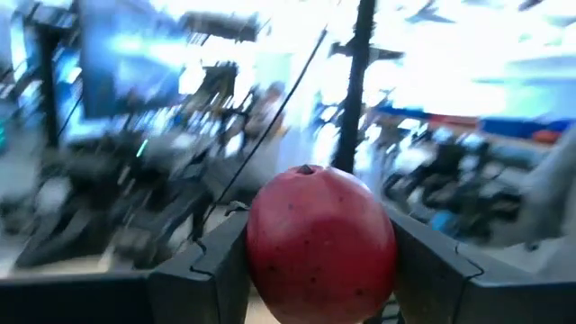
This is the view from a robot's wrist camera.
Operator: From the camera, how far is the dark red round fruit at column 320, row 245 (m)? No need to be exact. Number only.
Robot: 0.07
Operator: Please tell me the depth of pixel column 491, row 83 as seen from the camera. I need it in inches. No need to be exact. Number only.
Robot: 159
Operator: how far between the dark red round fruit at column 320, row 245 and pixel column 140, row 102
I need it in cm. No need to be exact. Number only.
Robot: 115
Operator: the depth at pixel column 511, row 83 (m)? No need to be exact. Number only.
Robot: 3.98
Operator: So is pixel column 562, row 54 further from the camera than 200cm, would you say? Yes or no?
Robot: Yes.
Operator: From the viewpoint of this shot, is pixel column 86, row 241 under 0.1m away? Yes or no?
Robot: No.
